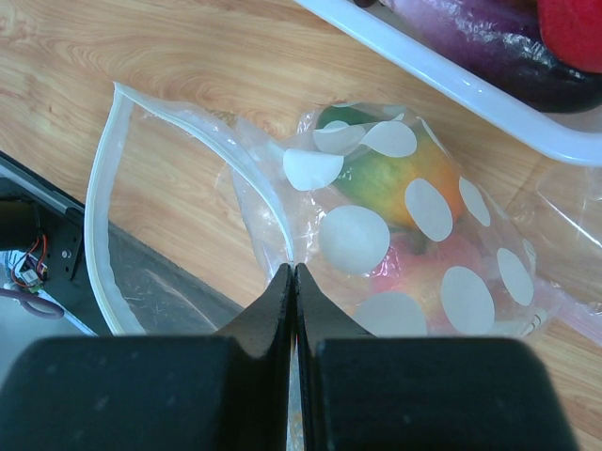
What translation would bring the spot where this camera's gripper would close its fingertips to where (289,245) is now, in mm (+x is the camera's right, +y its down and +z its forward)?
(-2, -11, 1)

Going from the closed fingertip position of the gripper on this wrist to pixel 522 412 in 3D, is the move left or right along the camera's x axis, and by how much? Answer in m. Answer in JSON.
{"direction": "right", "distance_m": 0.020}

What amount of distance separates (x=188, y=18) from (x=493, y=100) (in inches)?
12.90

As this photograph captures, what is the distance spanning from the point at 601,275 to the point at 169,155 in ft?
1.243

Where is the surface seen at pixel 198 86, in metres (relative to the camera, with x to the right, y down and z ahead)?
(-0.099, -0.139, 0.367)

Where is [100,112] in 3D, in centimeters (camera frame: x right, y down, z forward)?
(-23.5, -13.3, 43.1)

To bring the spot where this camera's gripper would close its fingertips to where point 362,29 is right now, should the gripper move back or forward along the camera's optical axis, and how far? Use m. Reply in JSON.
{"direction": "forward", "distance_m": 0.040}

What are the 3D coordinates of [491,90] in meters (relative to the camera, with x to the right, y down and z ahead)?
(0.089, -0.061, 0.164)

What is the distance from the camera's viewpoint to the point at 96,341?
0.113ft

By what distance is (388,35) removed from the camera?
18.3cm

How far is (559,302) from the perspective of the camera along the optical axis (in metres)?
0.238

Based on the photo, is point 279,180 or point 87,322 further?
point 87,322

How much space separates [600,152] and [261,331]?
0.517 feet

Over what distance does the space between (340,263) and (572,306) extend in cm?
18.5

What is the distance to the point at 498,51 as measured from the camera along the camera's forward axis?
190 millimetres

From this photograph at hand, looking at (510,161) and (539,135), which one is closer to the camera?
(539,135)

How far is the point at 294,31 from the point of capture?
320mm

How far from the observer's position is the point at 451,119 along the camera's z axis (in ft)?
0.878

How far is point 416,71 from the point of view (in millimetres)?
179

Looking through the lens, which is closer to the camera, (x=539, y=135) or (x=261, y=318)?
(x=261, y=318)

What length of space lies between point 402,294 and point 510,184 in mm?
151

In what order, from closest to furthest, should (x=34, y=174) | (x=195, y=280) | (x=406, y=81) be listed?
(x=406, y=81) < (x=195, y=280) < (x=34, y=174)

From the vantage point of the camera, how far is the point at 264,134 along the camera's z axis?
1.070 ft

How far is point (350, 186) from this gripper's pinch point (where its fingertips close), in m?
0.050

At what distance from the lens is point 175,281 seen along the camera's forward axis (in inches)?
15.20

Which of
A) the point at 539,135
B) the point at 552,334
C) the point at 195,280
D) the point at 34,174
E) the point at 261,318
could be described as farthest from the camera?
the point at 34,174

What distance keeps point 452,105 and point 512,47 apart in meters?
0.081
